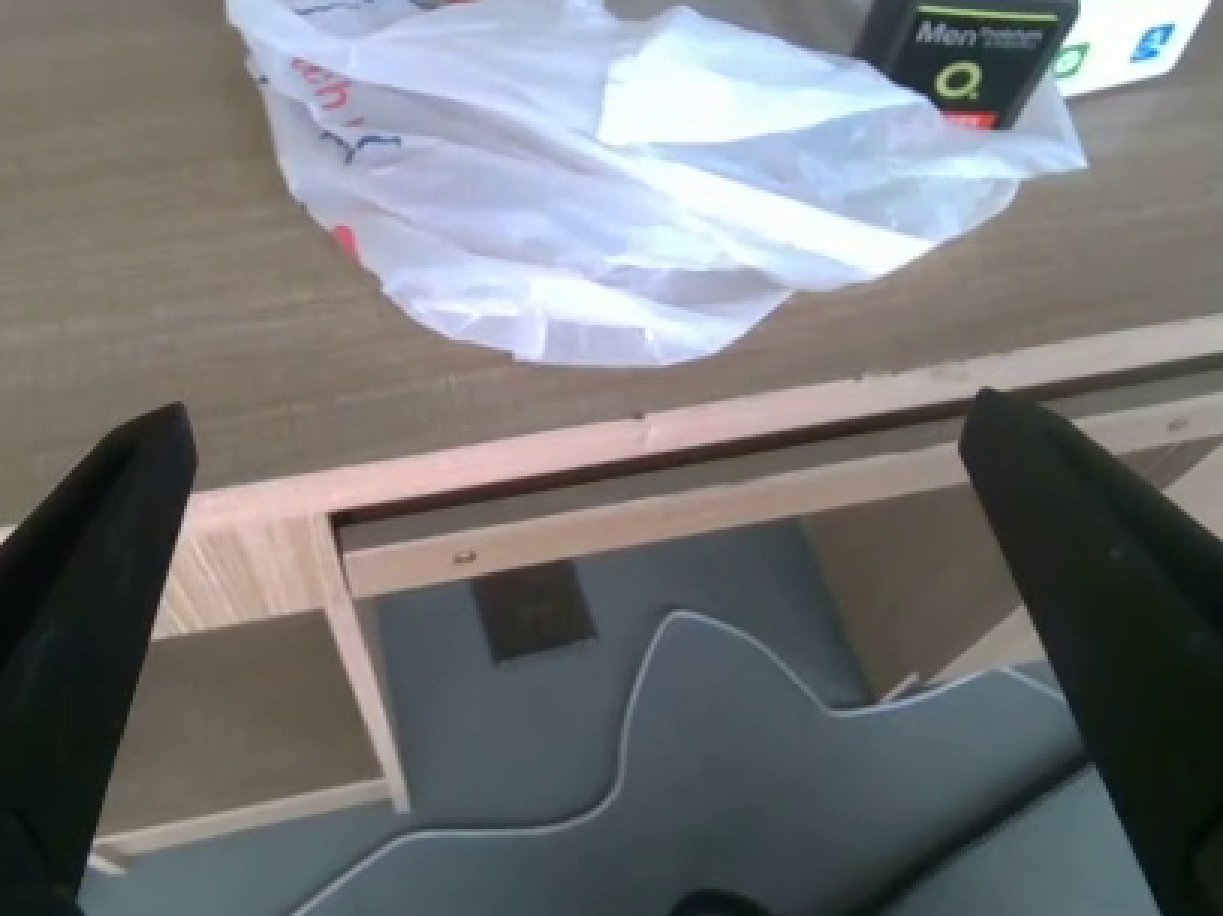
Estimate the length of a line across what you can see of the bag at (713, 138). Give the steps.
Actual size ≈ 31.2 cm
Edge pixels: (272, 138), (1076, 138)
Apparent size = 1076 - 272 = 804 px
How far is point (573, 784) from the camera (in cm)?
100.4
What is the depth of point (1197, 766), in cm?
8.7
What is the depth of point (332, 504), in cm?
35.5
